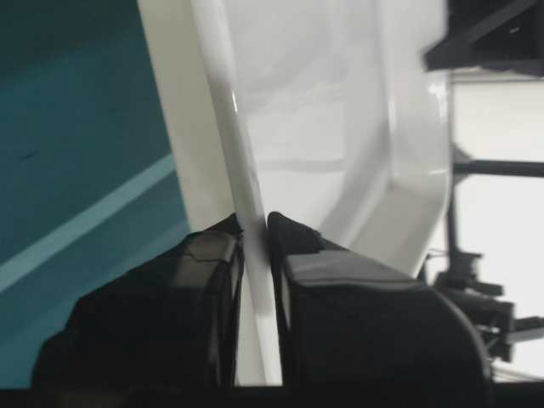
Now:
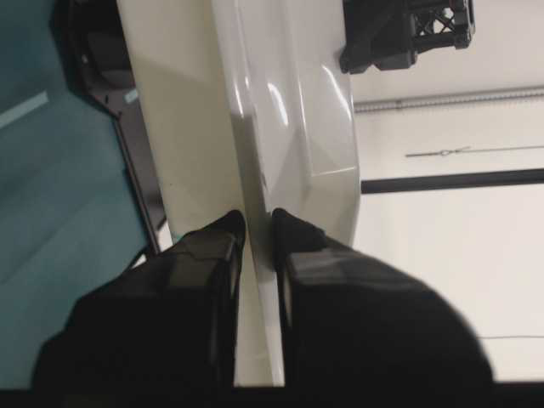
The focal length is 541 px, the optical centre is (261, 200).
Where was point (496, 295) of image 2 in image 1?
out of view
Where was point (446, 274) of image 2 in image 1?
out of view
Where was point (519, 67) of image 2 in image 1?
out of view
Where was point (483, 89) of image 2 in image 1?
out of view
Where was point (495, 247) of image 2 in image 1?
out of view
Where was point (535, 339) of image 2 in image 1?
out of view
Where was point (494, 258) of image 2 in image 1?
out of view
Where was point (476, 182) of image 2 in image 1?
out of view
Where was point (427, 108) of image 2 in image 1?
out of view
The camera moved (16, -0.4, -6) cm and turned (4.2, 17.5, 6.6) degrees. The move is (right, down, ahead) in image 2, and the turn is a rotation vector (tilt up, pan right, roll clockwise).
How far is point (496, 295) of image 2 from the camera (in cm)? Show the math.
In image 1: out of view, so can't triangulate
Depth by eye ≈ 148.3 cm
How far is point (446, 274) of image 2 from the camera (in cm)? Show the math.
In image 1: out of view, so can't triangulate
Depth by eye ≈ 148.4 cm
